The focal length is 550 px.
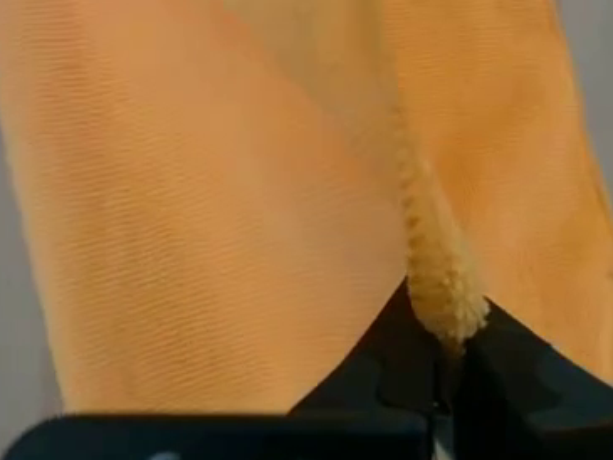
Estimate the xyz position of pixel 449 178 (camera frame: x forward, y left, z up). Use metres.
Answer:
(0.188, -0.051, 0.018)

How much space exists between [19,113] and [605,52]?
224 millimetres

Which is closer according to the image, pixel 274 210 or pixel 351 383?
pixel 351 383

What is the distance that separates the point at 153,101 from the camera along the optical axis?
0.18 metres

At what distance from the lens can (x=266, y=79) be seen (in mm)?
195

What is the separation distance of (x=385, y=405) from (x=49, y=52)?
168mm

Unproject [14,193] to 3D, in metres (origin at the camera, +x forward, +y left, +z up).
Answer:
(0.188, 0.094, 0.012)

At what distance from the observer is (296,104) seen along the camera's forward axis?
0.640ft

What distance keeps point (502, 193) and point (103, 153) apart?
5.27 inches

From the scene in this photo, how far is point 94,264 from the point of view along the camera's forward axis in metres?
0.17

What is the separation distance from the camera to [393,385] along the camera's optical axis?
6.5 cm

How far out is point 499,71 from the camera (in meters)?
0.20

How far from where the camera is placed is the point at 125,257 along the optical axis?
0.17 metres

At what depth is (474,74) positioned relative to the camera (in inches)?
7.76

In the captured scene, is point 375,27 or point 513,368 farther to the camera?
point 375,27

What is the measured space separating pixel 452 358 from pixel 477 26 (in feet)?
0.53

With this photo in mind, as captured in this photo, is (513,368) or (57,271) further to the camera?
(57,271)

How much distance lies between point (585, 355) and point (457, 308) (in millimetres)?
131

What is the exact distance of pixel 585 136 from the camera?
20.2cm

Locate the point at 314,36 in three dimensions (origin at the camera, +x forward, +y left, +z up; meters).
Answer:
(0.201, -0.004, 0.072)

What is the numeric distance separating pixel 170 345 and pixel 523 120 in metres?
0.14
